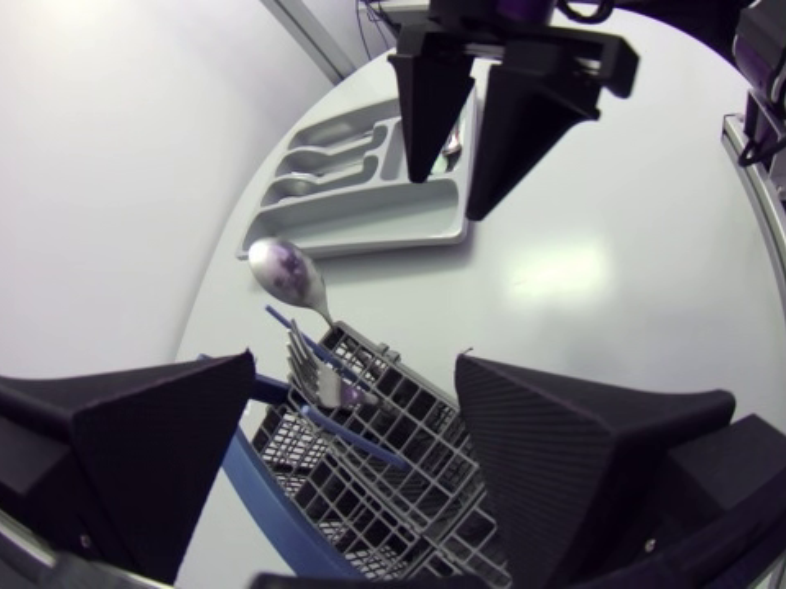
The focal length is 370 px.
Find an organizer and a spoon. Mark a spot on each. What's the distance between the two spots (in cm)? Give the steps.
Organizer: pixel (344, 205), depth: about 50.8 cm
Spoon: pixel (287, 272), depth: about 24.6 cm
Offset in the image plane: about 9.2 cm
Depth offset = 50.8 - 24.6 = 26.2 cm
Straight-line distance = sqrt(offset in the image plane^2 + depth offset^2) = sqrt(9.2^2 + 26.2^2) = 27.8 cm
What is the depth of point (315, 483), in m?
0.22
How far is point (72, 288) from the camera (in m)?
0.50
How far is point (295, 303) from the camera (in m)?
0.25
